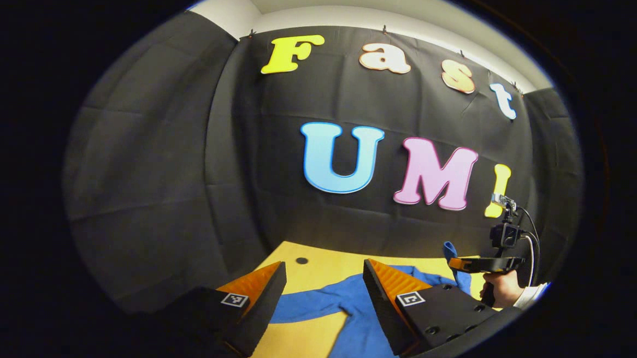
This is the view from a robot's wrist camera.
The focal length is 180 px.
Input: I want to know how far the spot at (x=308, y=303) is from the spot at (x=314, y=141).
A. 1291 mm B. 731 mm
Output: B.
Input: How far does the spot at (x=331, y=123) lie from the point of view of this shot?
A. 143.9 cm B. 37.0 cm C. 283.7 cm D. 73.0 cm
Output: D.
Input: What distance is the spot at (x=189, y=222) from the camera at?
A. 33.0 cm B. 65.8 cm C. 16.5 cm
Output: B.
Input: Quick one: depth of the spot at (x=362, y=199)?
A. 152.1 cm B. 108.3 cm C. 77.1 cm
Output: C.
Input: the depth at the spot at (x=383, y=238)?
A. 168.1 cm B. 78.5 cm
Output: B.
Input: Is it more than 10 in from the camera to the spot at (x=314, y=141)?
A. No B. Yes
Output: B.
